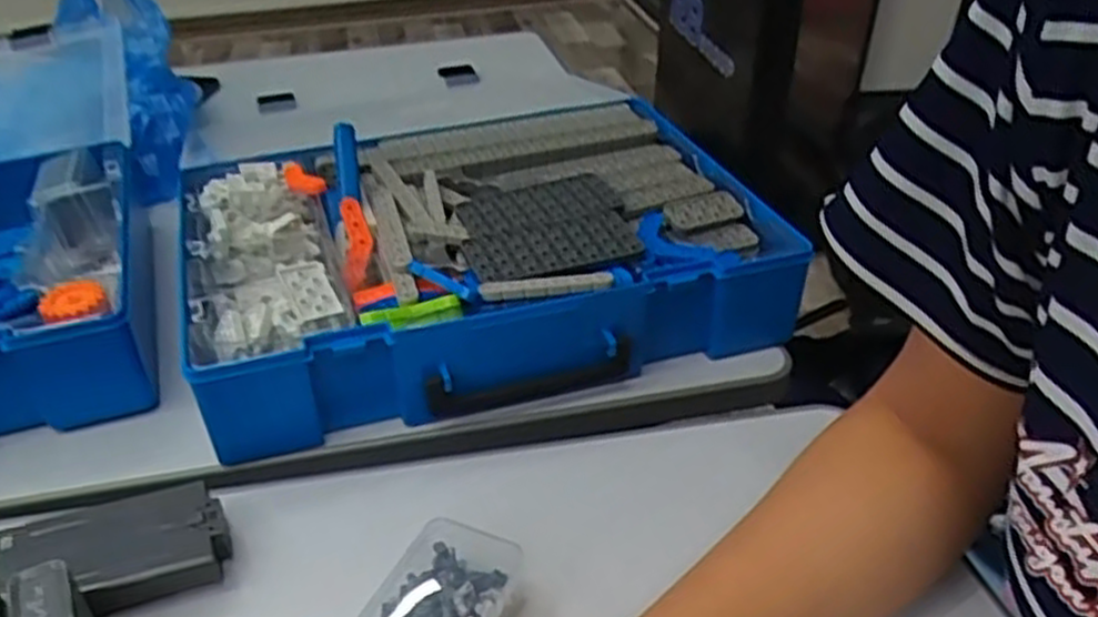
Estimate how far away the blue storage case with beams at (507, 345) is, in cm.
58.3
